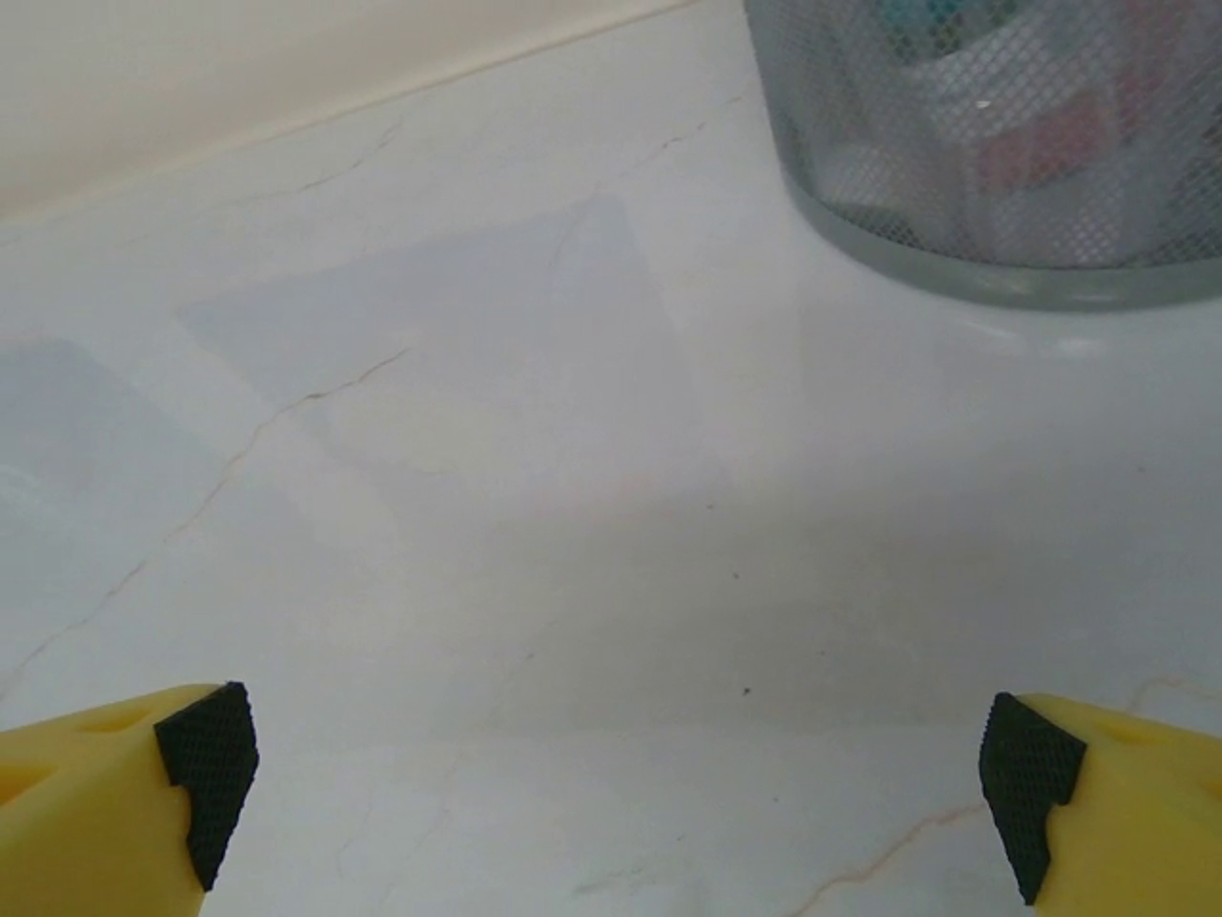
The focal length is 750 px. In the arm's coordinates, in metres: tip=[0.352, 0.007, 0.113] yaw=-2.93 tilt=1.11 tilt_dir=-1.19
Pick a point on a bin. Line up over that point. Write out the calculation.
Bin: at (993, 230)
Where the gripper would land: (750, 845)
Gap right in the picture ≈ 0.085 m
Gap up in the picture ≈ 0.137 m
Picture right, in the arm's axes = (cos(yaw), sin(yaw)) = (cos(-2.93), sin(-2.93)) = (-0.978, -0.210)
Picture up, in the arm's axes = (-sin(yaw), cos(yaw)) = (0.210, -0.978)
Move = gap right · picture right + gap up · picture up = 0.085 · (-0.978, -0.210) + 0.137 · (0.210, -0.978) = (-0.054, -0.152) m
Target = tip + move = (0.352, 0.007) + (-0.054, -0.152) = (0.298, -0.145) m
Distance to move = √((-0.054)² + (-0.152)²) = 0.161 m
Lined up to begin with (within 0.02 m)? 0.161 ≥ 0.02, so no
